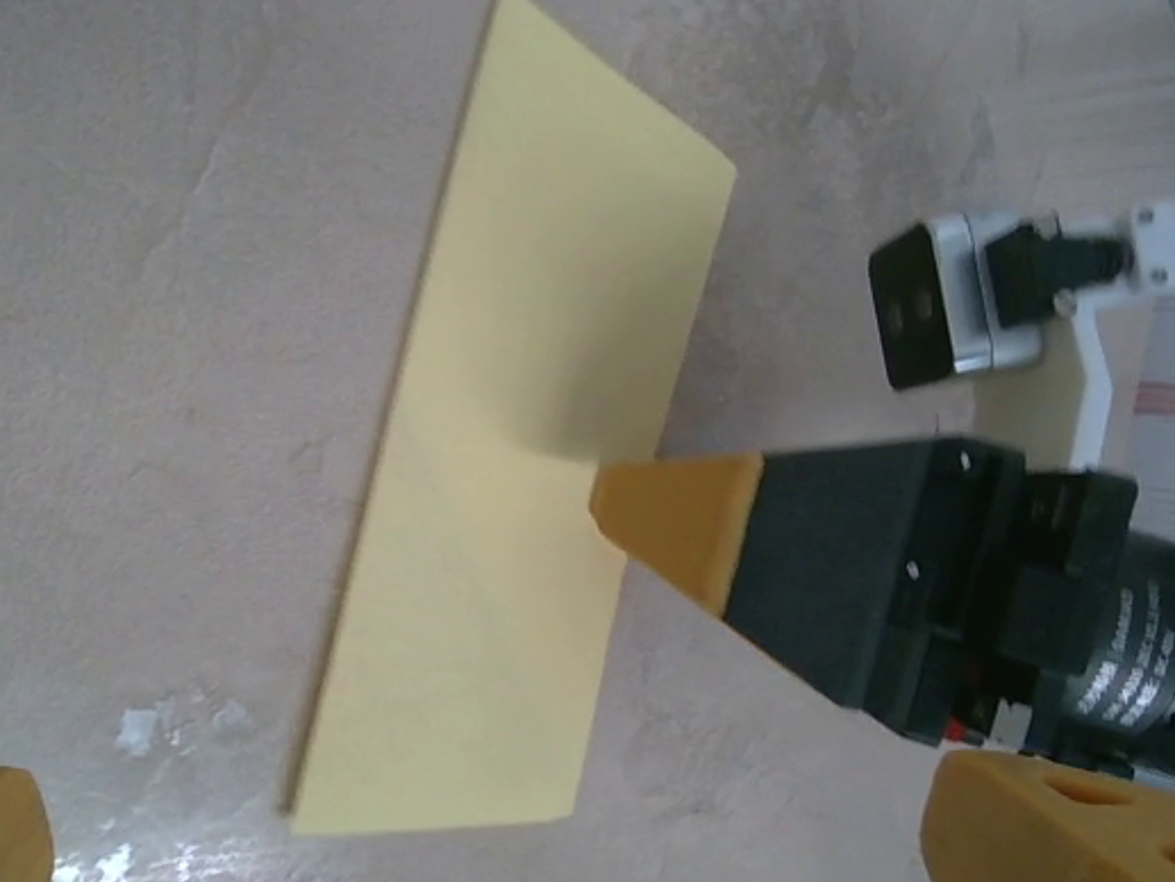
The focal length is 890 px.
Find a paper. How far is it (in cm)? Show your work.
Pixel: (585, 203)
Edge pixels: (424, 828), (617, 75)
Span in pixels = √((617 − 424)² + (828 − 75)²) = 777 px
Physical span ≈ 20.2 cm
Depth = focal length × physical span ÷ span in pixels = 890 × 20.2 ÷ 777 = 23.1 cm
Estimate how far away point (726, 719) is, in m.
0.317
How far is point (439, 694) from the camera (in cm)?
22.1
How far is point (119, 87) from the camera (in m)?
0.152
